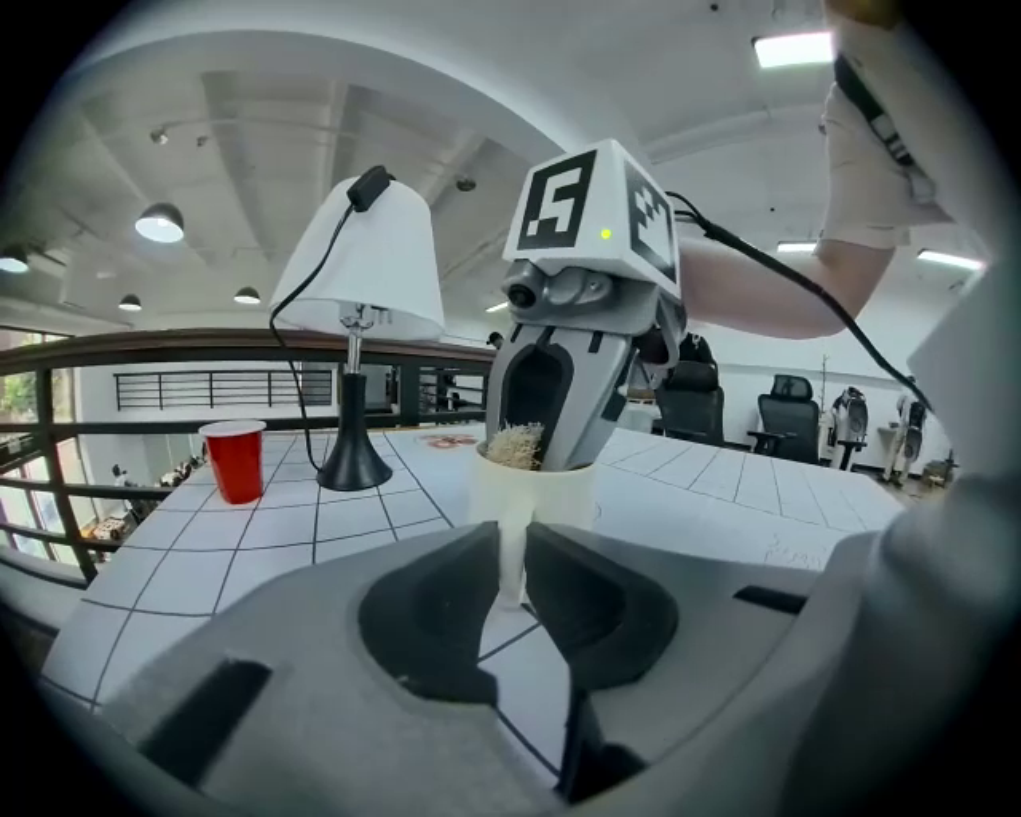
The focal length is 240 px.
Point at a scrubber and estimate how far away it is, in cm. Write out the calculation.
Location: (514, 445)
Opposite edges: (486, 442), (539, 447)
Size in pixels = sqrt((539 - 486)**2 + (447 - 442)**2) = 53 px
True size ~ 3.1 cm
Depth = focal length * true size / size in pixels = 240 * 3.1 / 53 = 14.0 cm
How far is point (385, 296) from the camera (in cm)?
19.7
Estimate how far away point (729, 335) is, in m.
3.357
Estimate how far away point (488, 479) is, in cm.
11.3
